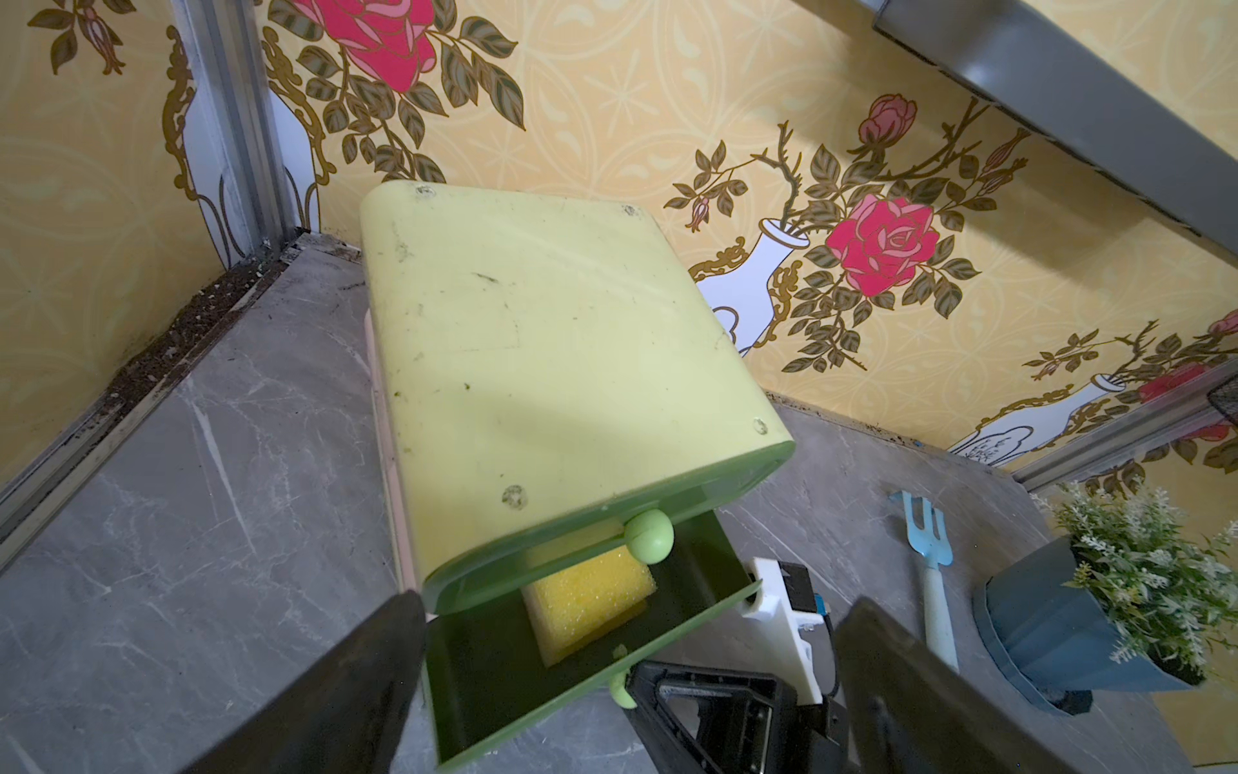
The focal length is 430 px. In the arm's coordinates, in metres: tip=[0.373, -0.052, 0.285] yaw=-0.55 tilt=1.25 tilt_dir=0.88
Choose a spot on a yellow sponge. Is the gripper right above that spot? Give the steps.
Yellow sponge: at (590, 598)
Going straight down, the gripper lands at: (465, 745)
Gap right in the image ≈ 0.032 m
Gap up in the image ≈ 0.044 m
Image right, in the arm's axes = (cos(yaw), sin(yaw)) = (cos(-0.55), sin(-0.55)) = (0.853, -0.523)
Image up, in the arm's axes = (-sin(yaw), cos(yaw)) = (0.523, 0.853)
Move = gap right * image right + gap up * image up = 0.032 * (0.853, -0.523) + 0.044 * (0.523, 0.853) = (0.050, 0.021) m
Goal = tip + move = (0.373, -0.052) + (0.050, 0.021) = (0.423, -0.031) m
Distance to move = sqrt(0.050^2 + 0.021^2) = 0.054 m
Lined up (within 0.02 m)? 0.054 >= 0.02, so no
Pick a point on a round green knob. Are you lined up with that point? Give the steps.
Round green knob: at (647, 533)
Going straight down, the gripper lands at: (465, 745)
Gap right in the image ≈ 0.045 m
Gap up in the image ≈ 0.059 m
Image right, in the arm's axes = (cos(yaw), sin(yaw)) = (cos(-0.55), sin(-0.55)) = (0.853, -0.523)
Image up, in the arm's axes = (-sin(yaw), cos(yaw)) = (0.523, 0.853)
Move = gap right * image right + gap up * image up = 0.045 * (0.853, -0.523) + 0.059 * (0.523, 0.853) = (0.069, 0.027) m
Goal = tip + move = (0.373, -0.052) + (0.069, 0.027) = (0.442, -0.025) m
Distance to move = sqrt(0.069^2 + 0.027^2) = 0.074 m
Lined up (within 0.02 m)? 0.074 >= 0.02, so no
